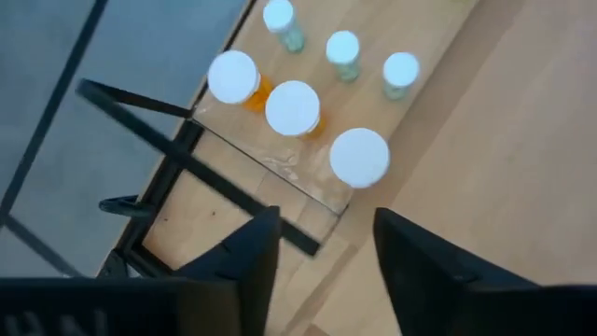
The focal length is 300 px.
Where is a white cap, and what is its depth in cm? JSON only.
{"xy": [359, 152], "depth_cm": 23.7}
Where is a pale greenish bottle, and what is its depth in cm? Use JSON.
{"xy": [342, 42], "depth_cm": 24.2}
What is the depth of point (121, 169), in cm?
146.2
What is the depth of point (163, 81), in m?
1.421
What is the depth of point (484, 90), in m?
0.316
